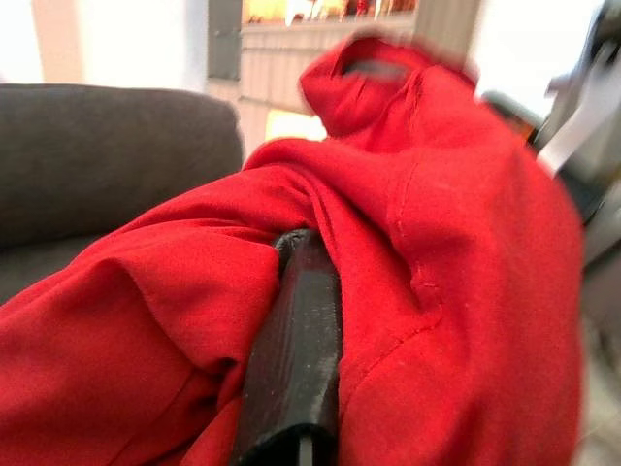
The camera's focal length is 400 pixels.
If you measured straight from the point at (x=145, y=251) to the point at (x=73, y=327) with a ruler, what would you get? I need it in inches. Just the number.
0.7
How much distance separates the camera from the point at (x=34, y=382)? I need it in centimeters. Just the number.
7.0
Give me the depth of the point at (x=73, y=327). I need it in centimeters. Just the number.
7.1
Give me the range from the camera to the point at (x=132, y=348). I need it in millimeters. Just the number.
72
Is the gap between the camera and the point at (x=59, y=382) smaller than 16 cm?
Yes
